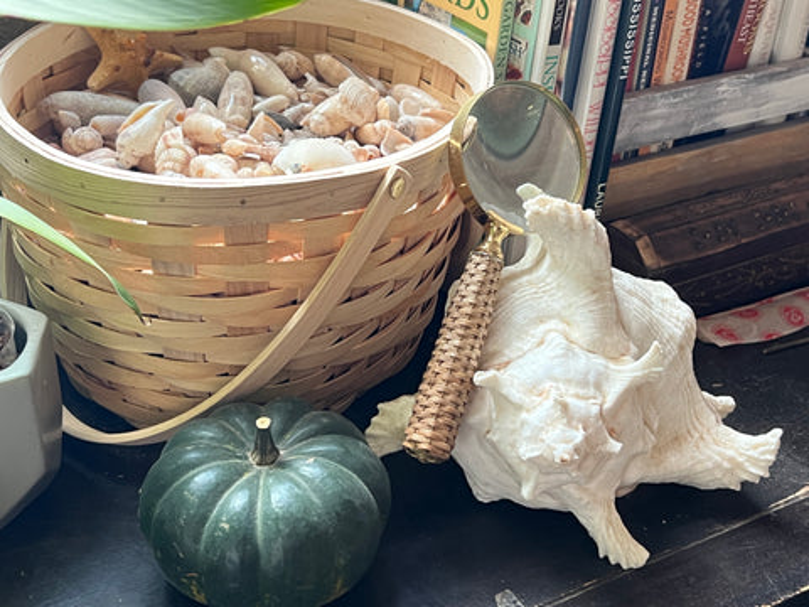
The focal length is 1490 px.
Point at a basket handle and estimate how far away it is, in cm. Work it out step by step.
Location: (292, 327)
Opposite edges: (96, 442), (410, 186)
Apparent size = √((410 - 96)² + (442 - 186)²) = 405 px
Physical size ≈ 21.4 cm
Distance = focal length × physical size / apparent size = 1490 × 21.4 / 405 = 78.7 cm
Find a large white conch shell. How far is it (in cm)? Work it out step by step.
Location: (590, 388)
Opposite edges: (523, 189), (648, 557)
Apparent size = √((648 - 523)² + (557 - 189)²) = 389 px
Physical size ≈ 20.9 cm
Distance = focal length × physical size / apparent size = 1490 × 20.9 / 389 = 80.1 cm
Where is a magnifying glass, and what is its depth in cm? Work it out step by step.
Location: (491, 196)
Opposite edges: (423, 459), (535, 85)
Apparent size = √((535 - 423)² + (459 - 85)²) = 390 px
Physical size ≈ 21.8 cm
Distance = focal length × physical size / apparent size = 1490 × 21.8 / 390 = 83.3 cm
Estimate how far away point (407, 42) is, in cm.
92.5
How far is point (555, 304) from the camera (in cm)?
81.2
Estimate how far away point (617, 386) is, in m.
0.782
